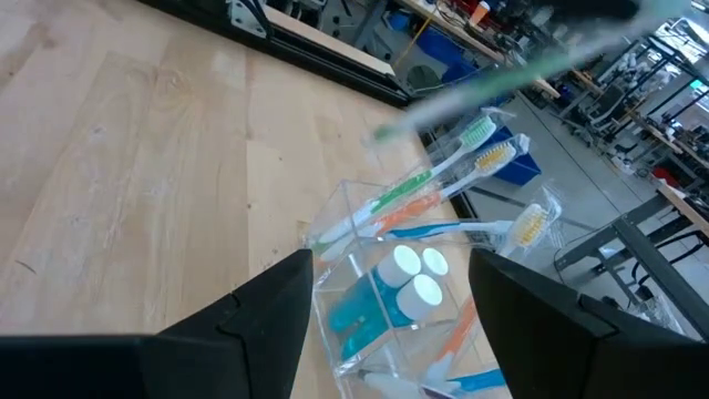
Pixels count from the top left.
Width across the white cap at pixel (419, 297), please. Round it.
Maybe 1 inch.
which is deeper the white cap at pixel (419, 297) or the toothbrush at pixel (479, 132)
The toothbrush sits farther back.
